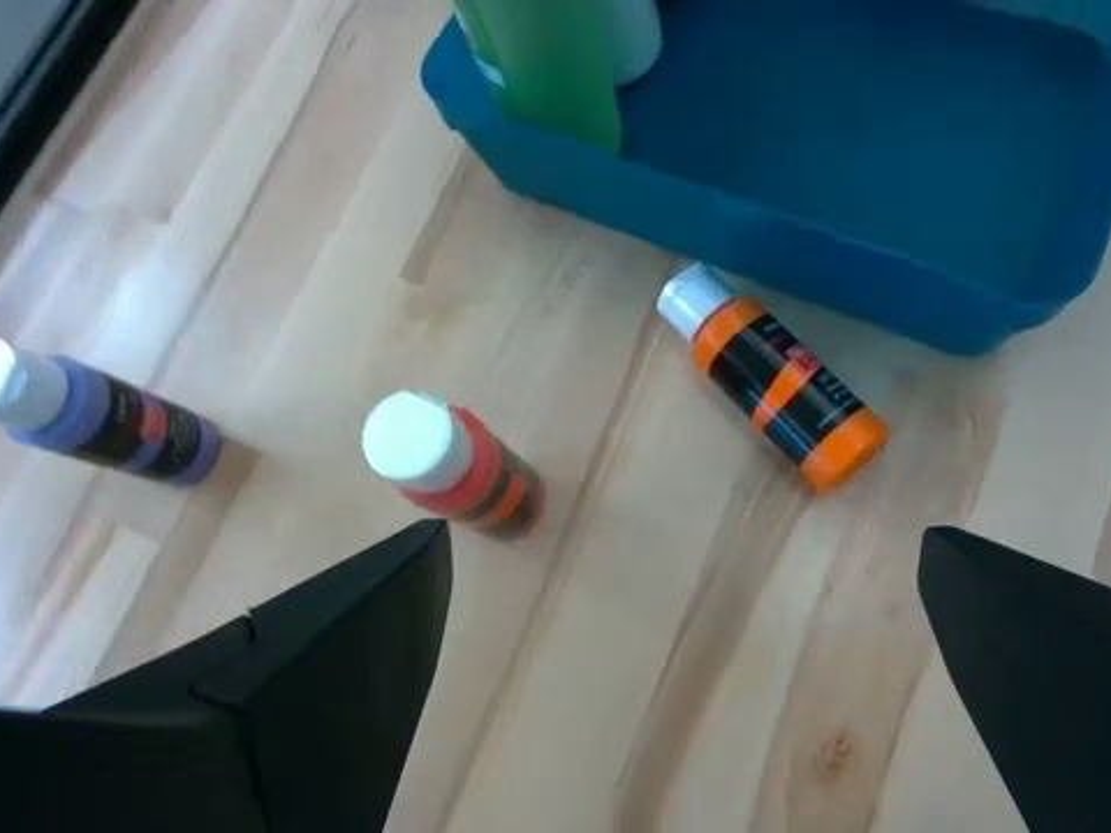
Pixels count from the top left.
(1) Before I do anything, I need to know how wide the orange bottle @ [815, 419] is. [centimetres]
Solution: roughly 3.1 centimetres
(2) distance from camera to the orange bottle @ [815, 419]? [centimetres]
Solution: 26.4 centimetres.
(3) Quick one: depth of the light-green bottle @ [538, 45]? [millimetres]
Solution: Around 261 millimetres.
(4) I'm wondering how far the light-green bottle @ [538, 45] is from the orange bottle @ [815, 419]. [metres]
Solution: Roughly 0.164 metres.
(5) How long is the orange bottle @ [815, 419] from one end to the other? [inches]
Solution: Somewhere around 4.0 inches.
